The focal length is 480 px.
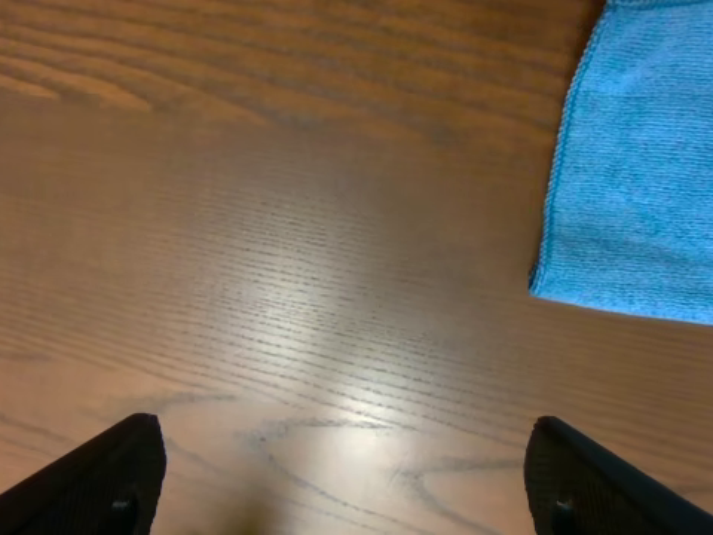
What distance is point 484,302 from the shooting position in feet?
0.93

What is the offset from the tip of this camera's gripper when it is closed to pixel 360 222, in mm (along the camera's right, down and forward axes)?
(6, -60, 185)

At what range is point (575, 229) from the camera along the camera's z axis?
10.28 inches

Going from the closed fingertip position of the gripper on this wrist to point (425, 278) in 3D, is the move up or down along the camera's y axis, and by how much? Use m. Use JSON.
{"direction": "up", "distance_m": 0.027}

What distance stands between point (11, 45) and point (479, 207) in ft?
0.95

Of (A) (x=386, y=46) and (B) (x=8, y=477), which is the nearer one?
(A) (x=386, y=46)

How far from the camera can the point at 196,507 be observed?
362mm

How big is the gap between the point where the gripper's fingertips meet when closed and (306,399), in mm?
233

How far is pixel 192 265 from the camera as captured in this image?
303 millimetres

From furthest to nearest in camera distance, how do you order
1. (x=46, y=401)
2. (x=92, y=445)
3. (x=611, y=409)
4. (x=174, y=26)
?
(x=46, y=401) → (x=611, y=409) → (x=174, y=26) → (x=92, y=445)

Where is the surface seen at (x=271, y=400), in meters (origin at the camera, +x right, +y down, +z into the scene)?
(-0.058, 0.090, 0.324)

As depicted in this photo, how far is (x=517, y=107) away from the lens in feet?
0.82

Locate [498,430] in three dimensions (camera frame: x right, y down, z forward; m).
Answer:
(0.089, 0.103, 0.307)

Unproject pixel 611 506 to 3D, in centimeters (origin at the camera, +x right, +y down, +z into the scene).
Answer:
(3.4, 3.2, 6.6)

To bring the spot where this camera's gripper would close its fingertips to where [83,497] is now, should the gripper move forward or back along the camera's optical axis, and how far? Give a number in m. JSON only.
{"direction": "back", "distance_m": 0.027}

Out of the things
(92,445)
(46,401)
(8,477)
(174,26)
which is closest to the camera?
(92,445)

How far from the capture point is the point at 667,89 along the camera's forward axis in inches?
9.40

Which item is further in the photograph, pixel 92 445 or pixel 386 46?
pixel 386 46

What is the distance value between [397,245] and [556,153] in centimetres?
9.7

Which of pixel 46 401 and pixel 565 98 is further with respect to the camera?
pixel 46 401

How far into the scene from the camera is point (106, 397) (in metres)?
0.34

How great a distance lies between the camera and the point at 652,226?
25.7 centimetres

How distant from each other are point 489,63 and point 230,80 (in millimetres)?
139

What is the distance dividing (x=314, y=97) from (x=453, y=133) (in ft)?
0.26

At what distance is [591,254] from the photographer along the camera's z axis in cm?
26.1

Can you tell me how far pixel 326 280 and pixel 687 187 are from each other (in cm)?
19.8

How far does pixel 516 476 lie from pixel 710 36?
265 millimetres
